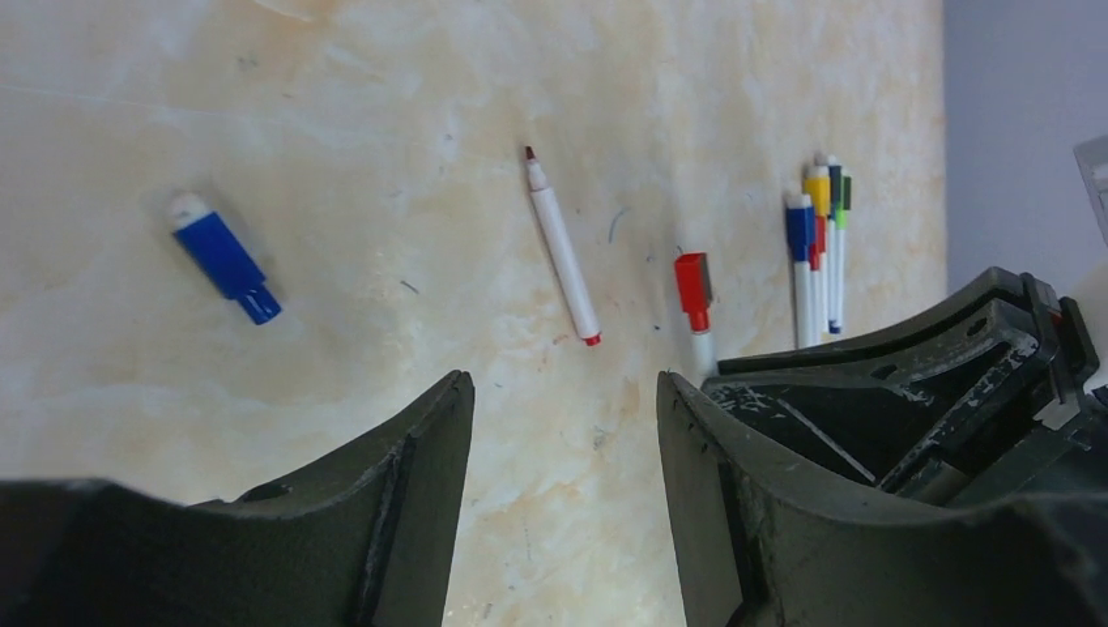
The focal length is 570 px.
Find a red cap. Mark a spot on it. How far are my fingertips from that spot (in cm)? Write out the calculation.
Where the fingertips would meet: at (564, 387), depth ≈ 14.9 cm
Red cap: at (690, 267), depth ≈ 27.9 cm
Forward = object depth - fingertip depth = 27.9 - 14.9 = 13.0 cm
Right of the fingertips ≈ 6.3 cm
Down from the fingertips ≈ -4.2 cm
Distance = √(forward² + right² + down²) = √(13.0² + 6.3² + (-4.2)²) = 15.0 cm
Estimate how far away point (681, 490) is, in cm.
11.8
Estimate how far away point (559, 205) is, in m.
0.239
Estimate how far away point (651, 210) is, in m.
0.274
